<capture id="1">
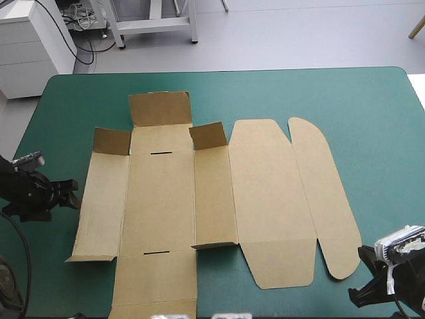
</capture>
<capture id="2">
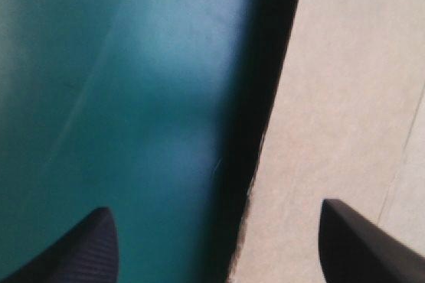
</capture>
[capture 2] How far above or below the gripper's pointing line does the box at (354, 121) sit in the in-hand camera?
Up: 0.7 cm.
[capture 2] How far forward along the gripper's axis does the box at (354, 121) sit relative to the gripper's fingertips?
8.5 cm.
